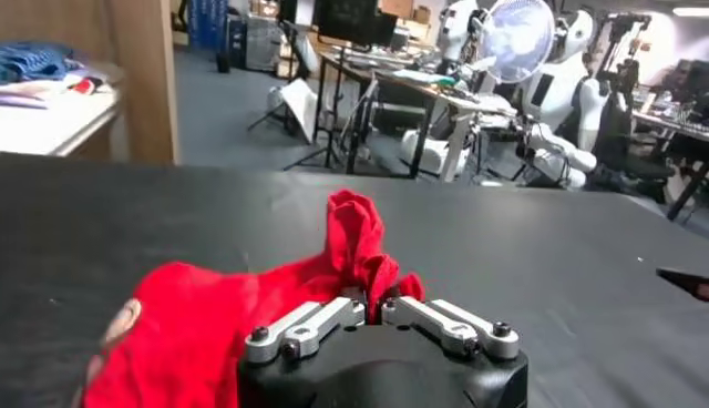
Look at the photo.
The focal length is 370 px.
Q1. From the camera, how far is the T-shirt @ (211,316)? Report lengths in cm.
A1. Roughly 27.6 centimetres.

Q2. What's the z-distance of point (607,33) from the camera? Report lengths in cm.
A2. Roughly 213.3 centimetres.

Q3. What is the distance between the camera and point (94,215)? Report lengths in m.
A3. Roughly 0.416 metres.

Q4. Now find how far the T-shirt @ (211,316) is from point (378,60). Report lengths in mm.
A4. Roughly 3035 millimetres.

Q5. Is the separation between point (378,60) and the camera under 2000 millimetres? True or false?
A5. False.

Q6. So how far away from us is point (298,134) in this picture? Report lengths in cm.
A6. Roughly 335.7 centimetres.

